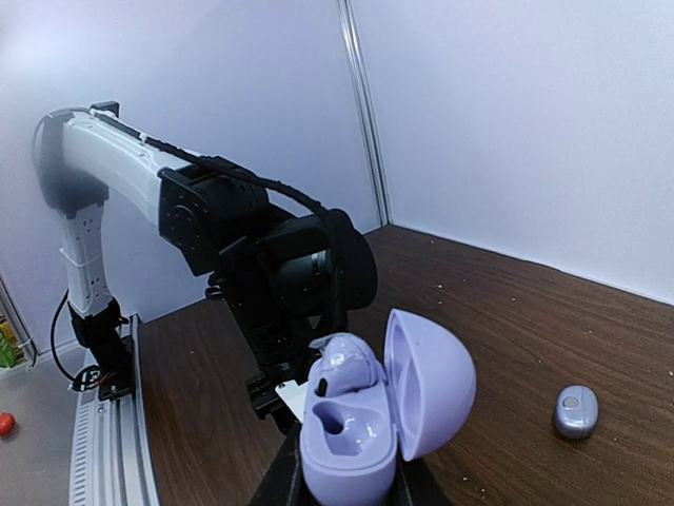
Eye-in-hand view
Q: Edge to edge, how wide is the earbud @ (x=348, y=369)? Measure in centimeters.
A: 1.4 centimeters
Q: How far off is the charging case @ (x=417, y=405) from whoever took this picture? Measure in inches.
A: 2.7 inches
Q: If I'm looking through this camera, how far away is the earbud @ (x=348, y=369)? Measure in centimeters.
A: 8.2 centimeters
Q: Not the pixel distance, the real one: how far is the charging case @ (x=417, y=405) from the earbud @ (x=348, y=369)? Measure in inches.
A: 0.8 inches
